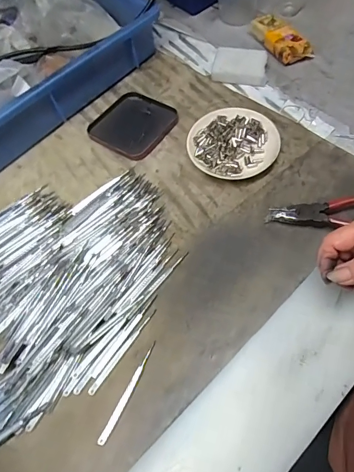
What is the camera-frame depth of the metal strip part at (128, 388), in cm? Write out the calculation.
Edges: (155, 343), (99, 446)
Actual size parallel to the image plane ~ 10.9 cm
Apparent size = sqrt((155 - 99)**2 + (446 - 343)**2) = 117 px
Focal length ~ 370 px
Depth = focal length * actual size / apparent size = 370 * 10.9 / 117 = 34.5 cm
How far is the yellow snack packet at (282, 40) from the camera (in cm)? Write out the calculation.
Edges: (257, 15), (306, 59)
Actual size parallel to the image plane ~ 10.7 cm
Apparent size = sqrt((306 - 257)**2 + (59 - 15)**2) = 66 px
Depth = focal length * actual size / apparent size = 370 * 10.7 / 66 = 60.0 cm
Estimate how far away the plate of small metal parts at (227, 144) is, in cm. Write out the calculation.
Edges: (186, 143), (280, 143)
Actual size parallel to the image plane ~ 12.6 cm
Apparent size = 280 - 186 = 94 px
Depth = focal length * actual size / apparent size = 370 * 12.6 / 94 = 49.6 cm
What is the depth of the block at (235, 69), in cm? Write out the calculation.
Edges: (212, 64), (265, 68)
Actual size parallel to the image plane ~ 8.4 cm
Apparent size = sqrt((265 - 212)**2 + (68 - 64)**2) = 53 px
Depth = focal length * actual size / apparent size = 370 * 8.4 / 53 = 58.6 cm
